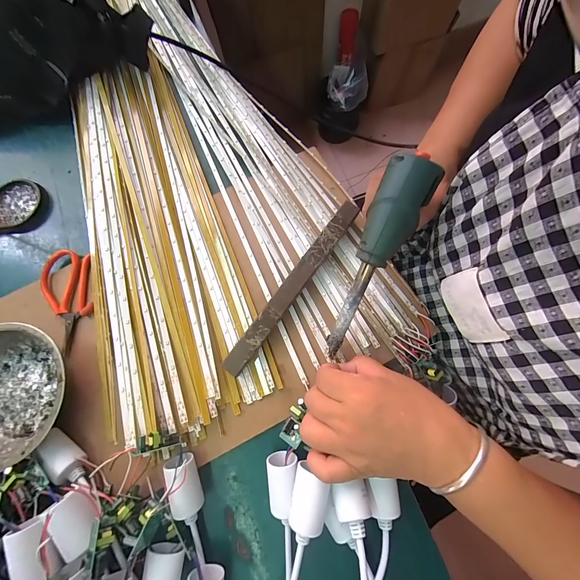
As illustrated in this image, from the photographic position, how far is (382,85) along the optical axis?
0.959 meters

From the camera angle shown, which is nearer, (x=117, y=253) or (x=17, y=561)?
(x=17, y=561)

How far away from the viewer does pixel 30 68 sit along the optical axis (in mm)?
317

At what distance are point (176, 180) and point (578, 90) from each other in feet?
1.147

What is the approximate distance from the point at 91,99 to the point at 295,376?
42.2cm

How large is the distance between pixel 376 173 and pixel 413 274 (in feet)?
3.054

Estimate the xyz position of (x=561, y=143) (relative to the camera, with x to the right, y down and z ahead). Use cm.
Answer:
(16.3, -8.8, 16.0)

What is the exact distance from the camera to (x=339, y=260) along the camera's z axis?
0.296 metres

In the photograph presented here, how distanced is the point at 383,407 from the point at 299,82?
134.2 cm

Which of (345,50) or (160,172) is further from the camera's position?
(345,50)

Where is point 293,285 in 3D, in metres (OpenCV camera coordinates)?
(0.003, -0.004, 0.274)

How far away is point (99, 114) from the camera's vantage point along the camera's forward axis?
0.332m

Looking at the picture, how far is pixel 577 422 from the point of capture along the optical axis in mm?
172

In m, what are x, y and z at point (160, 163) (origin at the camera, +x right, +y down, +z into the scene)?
(-0.161, -0.157, 0.332)

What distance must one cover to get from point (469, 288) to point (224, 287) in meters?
0.228

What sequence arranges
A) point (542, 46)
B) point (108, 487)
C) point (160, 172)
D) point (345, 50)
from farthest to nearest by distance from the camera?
point (345, 50) > point (160, 172) > point (108, 487) > point (542, 46)

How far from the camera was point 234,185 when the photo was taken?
32.4 cm

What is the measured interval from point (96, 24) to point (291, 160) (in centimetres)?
28.1

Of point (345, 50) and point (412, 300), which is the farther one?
point (345, 50)

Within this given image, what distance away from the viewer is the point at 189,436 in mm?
262

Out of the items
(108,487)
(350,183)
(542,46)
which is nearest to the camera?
(542,46)

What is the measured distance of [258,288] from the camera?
29.4 centimetres

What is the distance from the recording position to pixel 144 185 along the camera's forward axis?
323 millimetres
